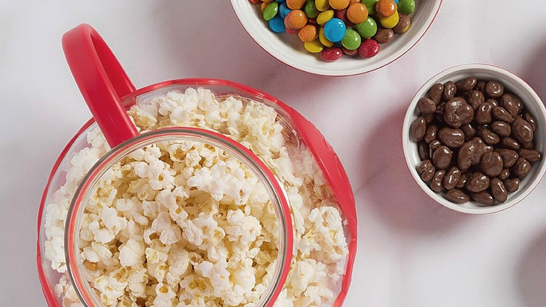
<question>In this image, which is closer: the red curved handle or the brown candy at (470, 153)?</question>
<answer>The red curved handle.</answer>
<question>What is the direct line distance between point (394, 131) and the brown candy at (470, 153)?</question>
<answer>Approx. 6.7 cm.</answer>
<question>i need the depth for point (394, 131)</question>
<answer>Approx. 70.4 cm.</answer>
